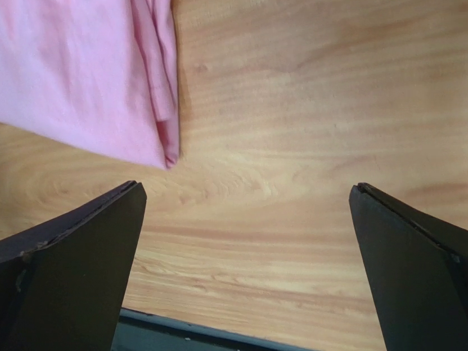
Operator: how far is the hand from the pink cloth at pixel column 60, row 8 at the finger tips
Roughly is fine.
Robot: approx. 189 millimeters
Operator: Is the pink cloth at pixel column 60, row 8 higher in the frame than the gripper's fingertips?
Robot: yes
